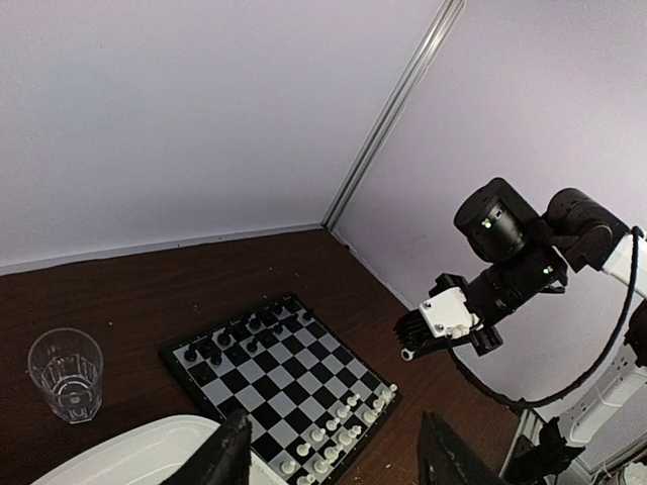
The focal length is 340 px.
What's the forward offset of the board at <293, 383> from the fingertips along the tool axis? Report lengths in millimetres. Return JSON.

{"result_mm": 284}

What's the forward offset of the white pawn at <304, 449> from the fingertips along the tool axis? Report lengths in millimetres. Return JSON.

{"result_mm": 178}

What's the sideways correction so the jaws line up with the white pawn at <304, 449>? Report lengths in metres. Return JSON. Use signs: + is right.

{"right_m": -0.038}

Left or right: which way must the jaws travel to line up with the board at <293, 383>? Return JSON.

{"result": "left"}

